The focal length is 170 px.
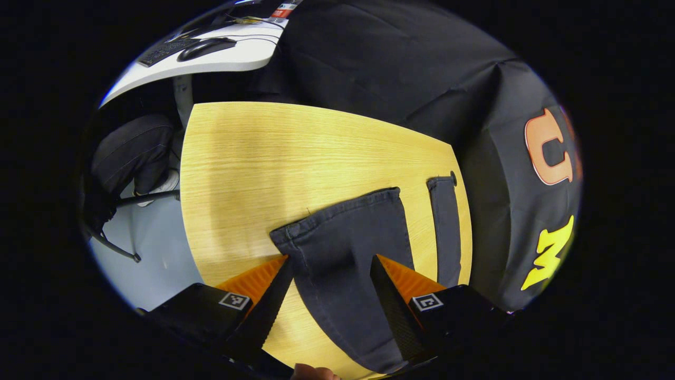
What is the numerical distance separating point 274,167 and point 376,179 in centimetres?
14.1

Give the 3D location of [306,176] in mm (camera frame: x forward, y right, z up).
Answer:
(178, -33, 22)

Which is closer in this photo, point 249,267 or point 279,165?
point 249,267

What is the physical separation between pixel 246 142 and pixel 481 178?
30.31 inches

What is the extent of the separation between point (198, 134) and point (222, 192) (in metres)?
0.082

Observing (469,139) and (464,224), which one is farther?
(469,139)

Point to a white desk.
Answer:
(229, 58)

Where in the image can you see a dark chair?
(105, 210)

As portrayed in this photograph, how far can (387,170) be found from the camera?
0.253 m

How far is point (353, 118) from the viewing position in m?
0.251

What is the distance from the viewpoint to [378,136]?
27.0cm

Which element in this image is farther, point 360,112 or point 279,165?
point 360,112

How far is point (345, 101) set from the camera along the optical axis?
0.685m

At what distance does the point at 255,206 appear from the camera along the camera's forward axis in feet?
0.464

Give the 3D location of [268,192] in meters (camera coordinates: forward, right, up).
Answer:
(0.152, -0.065, 0.001)

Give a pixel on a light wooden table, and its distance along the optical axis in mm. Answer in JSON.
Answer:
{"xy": [274, 158], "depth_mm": 165}

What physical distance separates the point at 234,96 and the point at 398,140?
887mm

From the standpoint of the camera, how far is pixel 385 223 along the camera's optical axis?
21.2 cm

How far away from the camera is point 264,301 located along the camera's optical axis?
0.240 ft

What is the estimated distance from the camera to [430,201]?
0.301 metres
